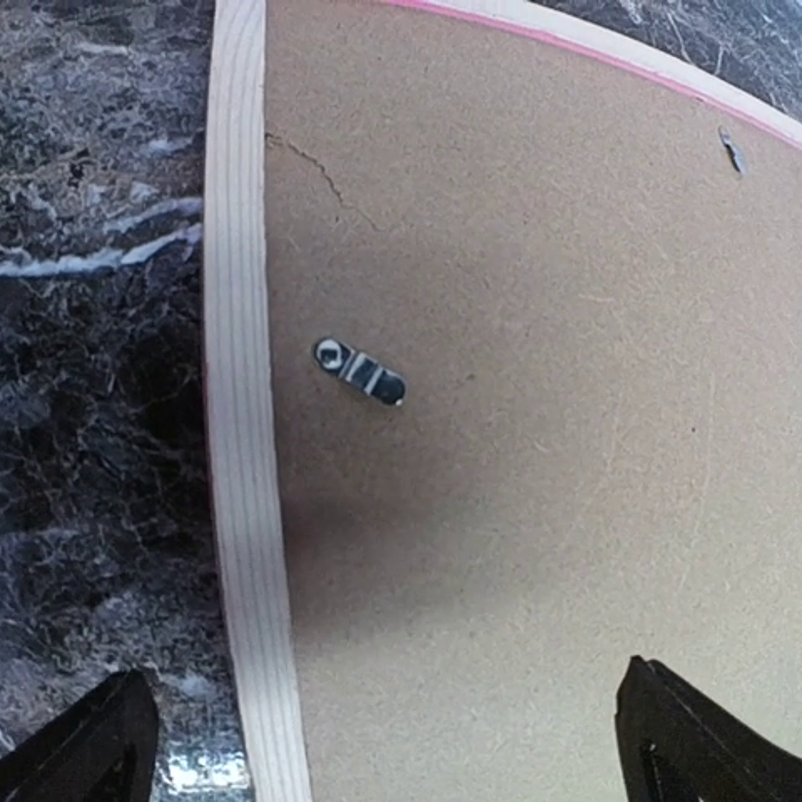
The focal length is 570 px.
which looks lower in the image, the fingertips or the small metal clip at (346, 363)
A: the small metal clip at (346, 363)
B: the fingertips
B

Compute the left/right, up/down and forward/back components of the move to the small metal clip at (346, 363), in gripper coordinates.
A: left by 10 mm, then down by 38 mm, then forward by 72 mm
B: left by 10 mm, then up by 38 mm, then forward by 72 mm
B

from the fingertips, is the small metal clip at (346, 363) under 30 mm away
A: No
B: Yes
A

